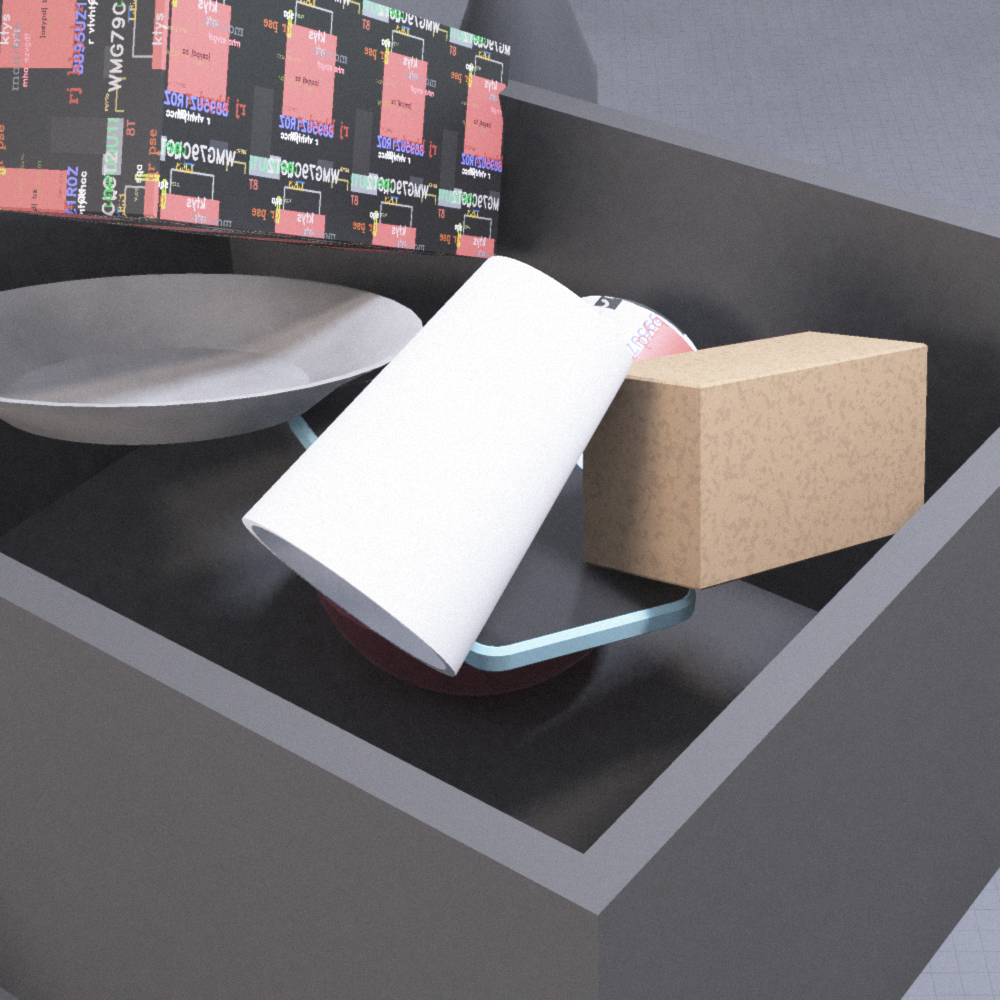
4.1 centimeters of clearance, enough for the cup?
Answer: No.
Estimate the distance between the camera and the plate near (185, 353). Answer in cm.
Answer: Depth: 66.7 centimeters.
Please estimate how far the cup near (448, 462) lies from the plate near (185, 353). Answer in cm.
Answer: approx 20.1 centimeters
